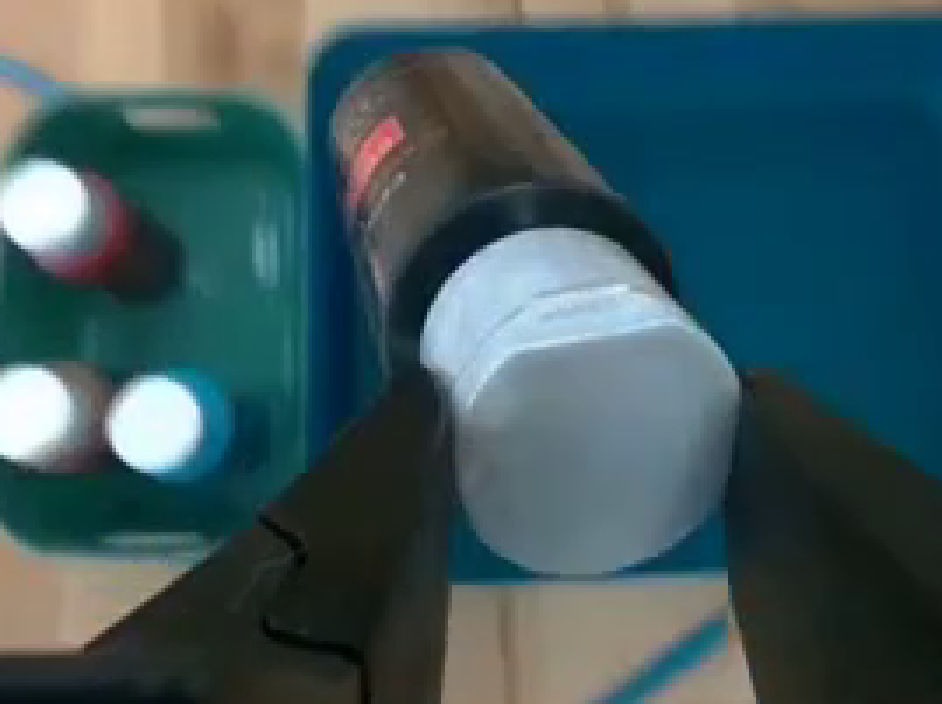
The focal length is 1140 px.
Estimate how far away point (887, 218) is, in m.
0.45
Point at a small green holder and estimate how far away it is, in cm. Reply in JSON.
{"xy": [201, 155], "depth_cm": 43.4}
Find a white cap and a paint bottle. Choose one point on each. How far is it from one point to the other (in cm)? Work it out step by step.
White cap: pixel (590, 380), depth ≈ 9.7 cm
Paint bottle: pixel (68, 218), depth ≈ 33.8 cm
Difference in the image plane ≈ 13.4 cm
Depth difference = 33.8 - 9.7 = 24.1 cm
Distance = √(difference in the image plane² + depth difference²) = √(13.4² + 24.1²) = 27.6 cm
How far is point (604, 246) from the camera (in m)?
0.11
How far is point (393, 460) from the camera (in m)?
0.08
